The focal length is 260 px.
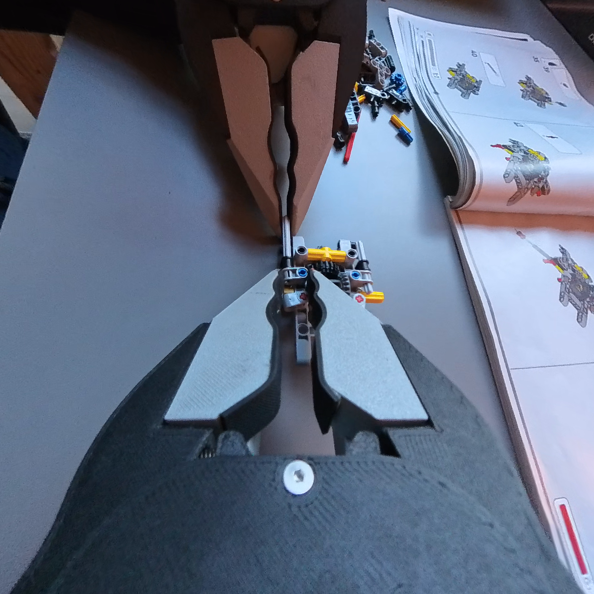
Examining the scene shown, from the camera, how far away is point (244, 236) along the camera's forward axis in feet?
0.590

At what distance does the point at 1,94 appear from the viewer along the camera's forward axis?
0.978 meters

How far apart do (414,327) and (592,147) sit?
21.7 cm

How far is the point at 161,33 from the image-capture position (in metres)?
0.224

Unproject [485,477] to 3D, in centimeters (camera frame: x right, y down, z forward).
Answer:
(3.9, 3.7, 5.3)

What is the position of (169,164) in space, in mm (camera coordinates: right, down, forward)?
(-93, -96, 189)

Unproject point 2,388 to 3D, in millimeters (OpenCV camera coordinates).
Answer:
(-150, 46, 131)

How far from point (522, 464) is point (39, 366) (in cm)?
28.1

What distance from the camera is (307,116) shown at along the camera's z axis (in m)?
0.143

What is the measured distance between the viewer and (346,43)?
0.433ft

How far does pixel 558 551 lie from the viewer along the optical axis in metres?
0.141

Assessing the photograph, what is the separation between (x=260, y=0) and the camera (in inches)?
4.65

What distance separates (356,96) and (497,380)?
9.74 inches

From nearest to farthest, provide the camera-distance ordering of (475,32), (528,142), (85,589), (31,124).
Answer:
1. (85,589)
2. (528,142)
3. (475,32)
4. (31,124)

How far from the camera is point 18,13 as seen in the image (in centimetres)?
23.0

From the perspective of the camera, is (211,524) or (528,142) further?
(528,142)

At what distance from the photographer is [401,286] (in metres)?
0.186

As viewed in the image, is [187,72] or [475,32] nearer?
[187,72]

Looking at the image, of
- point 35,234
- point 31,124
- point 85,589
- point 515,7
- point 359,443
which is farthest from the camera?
point 31,124

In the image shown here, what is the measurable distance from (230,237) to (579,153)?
0.278 meters

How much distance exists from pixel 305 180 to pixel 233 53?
0.067 meters

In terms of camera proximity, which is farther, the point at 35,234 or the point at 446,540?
the point at 35,234

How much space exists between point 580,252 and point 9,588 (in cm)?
40.5
